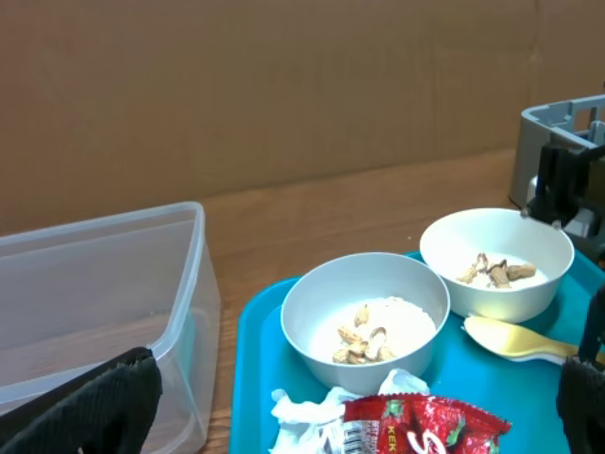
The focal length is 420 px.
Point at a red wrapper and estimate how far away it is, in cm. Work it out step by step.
Position in the image: (401, 423)
Opposite edges: (343, 424), (509, 424)
Apparent span = 509 − 343 = 166 px
Physical span ≈ 8.0 cm
Distance = focal length × physical span / apparent span = 420 × 8.0 / 166 = 20.2 cm
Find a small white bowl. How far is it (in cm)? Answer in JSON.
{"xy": [493, 232], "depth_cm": 39.7}
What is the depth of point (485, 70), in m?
0.582
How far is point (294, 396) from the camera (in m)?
0.292
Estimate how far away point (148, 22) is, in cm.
49.9
